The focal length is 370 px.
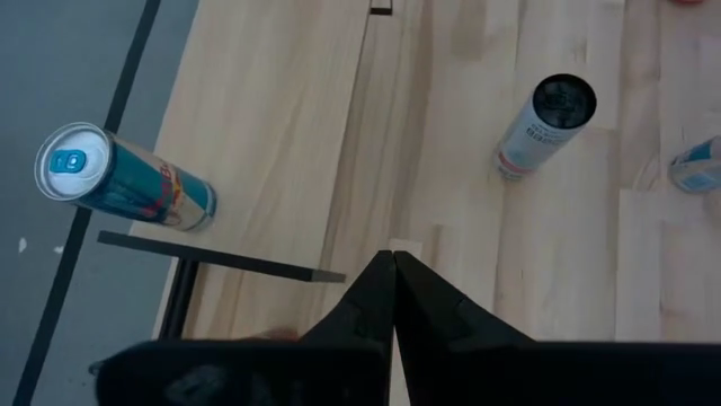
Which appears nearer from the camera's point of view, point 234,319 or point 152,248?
point 152,248

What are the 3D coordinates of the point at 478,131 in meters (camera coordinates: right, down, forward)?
(0.156, -0.101, 0.492)

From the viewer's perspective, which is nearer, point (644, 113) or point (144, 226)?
point (144, 226)

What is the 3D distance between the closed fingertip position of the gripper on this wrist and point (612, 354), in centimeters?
7.6

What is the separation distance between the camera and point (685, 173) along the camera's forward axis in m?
0.424

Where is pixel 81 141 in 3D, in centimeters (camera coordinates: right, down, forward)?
(-18.0, -4.1, 23.0)

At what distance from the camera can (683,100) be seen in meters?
0.468

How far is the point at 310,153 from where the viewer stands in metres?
0.353

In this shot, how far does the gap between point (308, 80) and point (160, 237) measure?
0.212 meters

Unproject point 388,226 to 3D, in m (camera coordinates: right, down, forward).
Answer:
(0.033, 0.026, 0.477)

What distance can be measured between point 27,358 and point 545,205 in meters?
1.849

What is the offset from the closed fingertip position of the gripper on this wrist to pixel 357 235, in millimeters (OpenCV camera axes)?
(-17, 19, 370)

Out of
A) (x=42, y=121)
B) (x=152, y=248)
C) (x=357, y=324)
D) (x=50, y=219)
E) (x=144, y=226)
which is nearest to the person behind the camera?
(x=357, y=324)

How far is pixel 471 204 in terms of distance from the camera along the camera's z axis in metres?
0.471

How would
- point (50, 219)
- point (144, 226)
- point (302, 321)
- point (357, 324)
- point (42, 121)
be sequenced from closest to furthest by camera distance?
1. point (357, 324)
2. point (144, 226)
3. point (302, 321)
4. point (50, 219)
5. point (42, 121)

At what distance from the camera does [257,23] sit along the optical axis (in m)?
0.394

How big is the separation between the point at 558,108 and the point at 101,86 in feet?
6.277

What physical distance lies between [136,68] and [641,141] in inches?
73.37

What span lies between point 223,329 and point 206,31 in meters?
0.361

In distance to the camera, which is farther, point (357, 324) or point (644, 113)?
point (644, 113)

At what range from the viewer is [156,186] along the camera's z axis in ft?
0.870

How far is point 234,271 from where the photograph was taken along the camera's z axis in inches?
19.21

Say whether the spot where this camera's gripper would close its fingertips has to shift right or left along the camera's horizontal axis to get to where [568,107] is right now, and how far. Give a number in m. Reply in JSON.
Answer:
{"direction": "right", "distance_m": 0.175}

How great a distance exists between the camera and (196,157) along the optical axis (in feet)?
1.200

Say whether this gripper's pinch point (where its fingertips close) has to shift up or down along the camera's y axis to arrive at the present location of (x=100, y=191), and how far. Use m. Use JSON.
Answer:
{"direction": "up", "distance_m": 0.029}

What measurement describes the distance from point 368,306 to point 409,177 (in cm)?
42.7

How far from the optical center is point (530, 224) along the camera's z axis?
45.6cm
